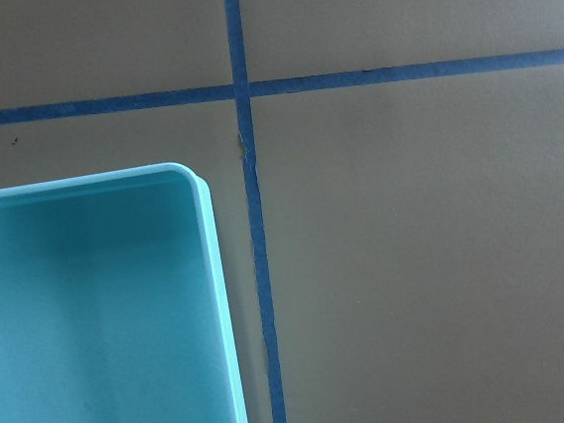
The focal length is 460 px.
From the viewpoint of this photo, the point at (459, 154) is 0.335 m away.
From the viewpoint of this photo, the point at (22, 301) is 0.331 m away.
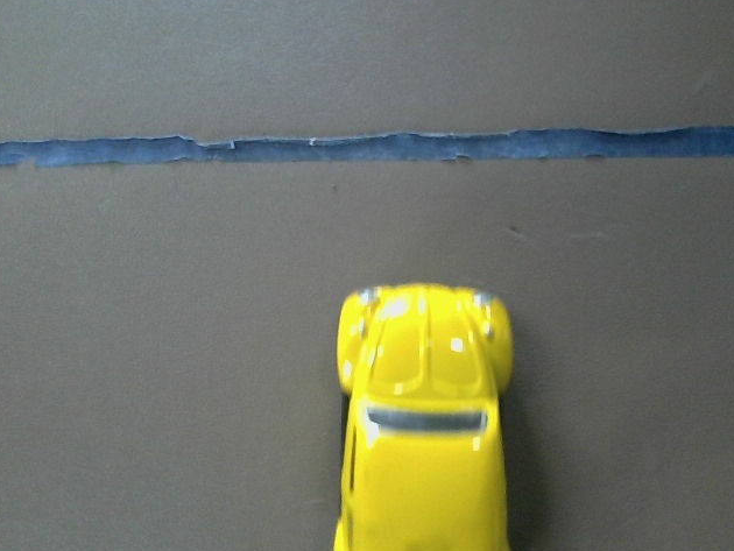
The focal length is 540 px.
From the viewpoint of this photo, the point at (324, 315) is 0.169 m away.
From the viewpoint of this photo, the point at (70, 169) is 0.181 m away.
